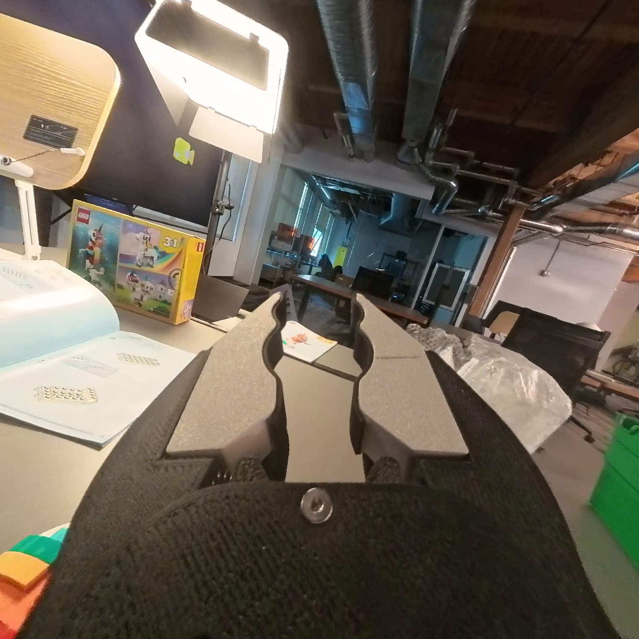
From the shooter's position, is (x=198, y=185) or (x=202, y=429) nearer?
(x=202, y=429)

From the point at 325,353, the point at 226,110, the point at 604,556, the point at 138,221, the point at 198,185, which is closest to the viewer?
the point at 604,556

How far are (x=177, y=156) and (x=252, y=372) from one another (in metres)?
2.212

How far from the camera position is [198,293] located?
57.5 cm

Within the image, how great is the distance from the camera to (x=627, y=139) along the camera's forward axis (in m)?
2.845

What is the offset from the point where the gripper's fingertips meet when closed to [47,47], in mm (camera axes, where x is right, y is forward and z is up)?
(-417, 258, 403)

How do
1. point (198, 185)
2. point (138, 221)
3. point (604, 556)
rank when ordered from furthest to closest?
point (198, 185)
point (138, 221)
point (604, 556)

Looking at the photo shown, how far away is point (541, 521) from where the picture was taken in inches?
2.01

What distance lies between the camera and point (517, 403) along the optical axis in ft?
1.061

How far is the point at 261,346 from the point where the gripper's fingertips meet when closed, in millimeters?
65

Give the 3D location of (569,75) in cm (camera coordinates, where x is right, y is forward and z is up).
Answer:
(247.3, 264.8, 241.4)

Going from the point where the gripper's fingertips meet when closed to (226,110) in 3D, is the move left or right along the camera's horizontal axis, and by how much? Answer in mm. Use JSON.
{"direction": "left", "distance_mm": 224}

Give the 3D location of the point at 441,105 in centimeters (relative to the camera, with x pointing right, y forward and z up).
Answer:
(148.6, 327.4, 261.6)

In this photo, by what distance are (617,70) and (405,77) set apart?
6.333 ft

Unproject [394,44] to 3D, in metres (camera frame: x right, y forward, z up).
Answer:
(0.758, 2.697, 2.764)

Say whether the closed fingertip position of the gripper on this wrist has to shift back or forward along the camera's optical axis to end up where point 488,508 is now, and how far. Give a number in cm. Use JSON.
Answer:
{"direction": "back", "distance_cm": 10.0}

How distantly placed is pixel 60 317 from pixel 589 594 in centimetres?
39.5

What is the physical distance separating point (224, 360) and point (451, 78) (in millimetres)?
4308

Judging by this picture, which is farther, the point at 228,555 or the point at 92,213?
the point at 92,213

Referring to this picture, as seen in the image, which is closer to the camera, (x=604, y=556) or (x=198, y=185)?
(x=604, y=556)

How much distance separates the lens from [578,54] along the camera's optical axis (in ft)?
7.997

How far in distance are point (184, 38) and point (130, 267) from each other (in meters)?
0.349

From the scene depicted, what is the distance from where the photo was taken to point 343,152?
4801 millimetres

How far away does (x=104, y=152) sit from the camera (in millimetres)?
1387

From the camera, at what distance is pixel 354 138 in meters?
4.035

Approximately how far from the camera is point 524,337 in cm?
165.5

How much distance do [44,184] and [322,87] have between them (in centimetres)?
437.0
